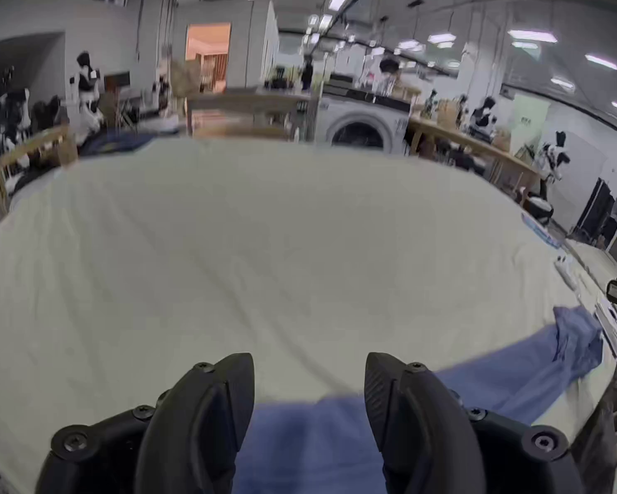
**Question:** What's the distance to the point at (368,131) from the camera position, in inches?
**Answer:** Somewhere near 52.7 inches.

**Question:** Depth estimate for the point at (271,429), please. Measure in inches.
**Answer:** I'd estimate 6.1 inches.

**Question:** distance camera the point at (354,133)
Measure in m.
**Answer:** The depth is 1.346 meters.

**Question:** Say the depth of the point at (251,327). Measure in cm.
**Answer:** 23.8 centimeters, roughly.

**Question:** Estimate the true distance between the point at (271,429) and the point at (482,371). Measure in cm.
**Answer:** roughly 25.3 centimeters

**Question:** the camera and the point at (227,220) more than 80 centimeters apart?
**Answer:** no

